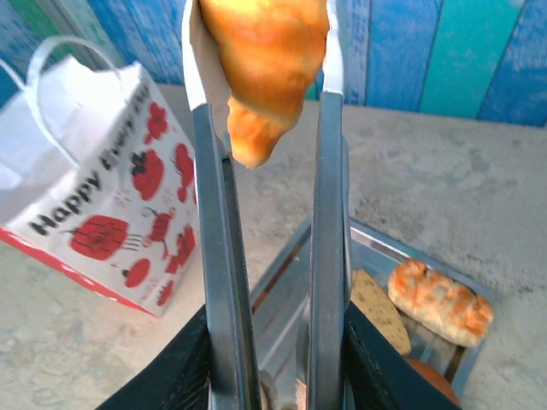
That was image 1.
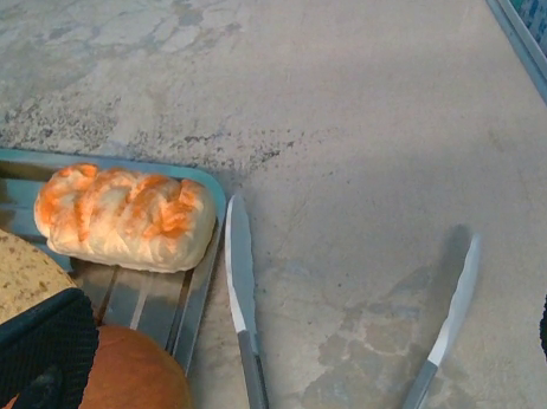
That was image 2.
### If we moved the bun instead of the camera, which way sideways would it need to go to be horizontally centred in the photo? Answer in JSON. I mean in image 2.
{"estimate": "right"}

